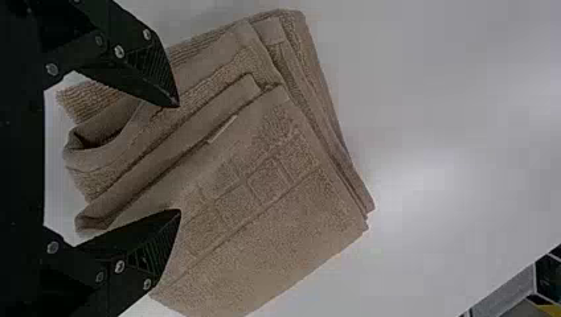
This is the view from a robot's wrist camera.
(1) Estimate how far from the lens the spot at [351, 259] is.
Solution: 0.309 m
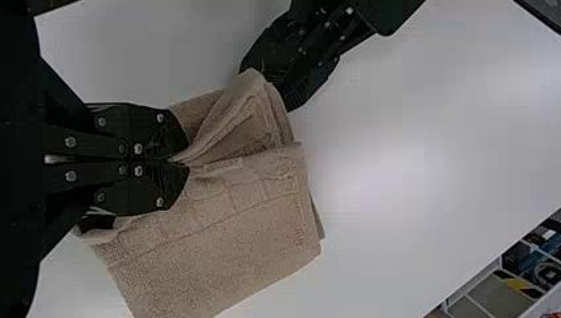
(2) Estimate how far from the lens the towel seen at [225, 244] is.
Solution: 0.278 m
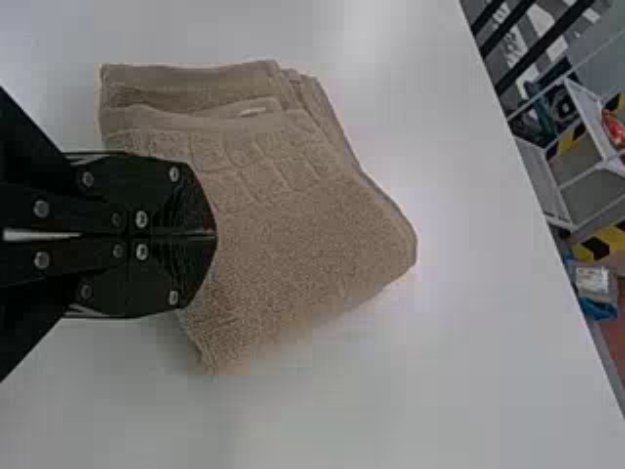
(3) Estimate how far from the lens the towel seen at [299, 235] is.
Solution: 0.294 m
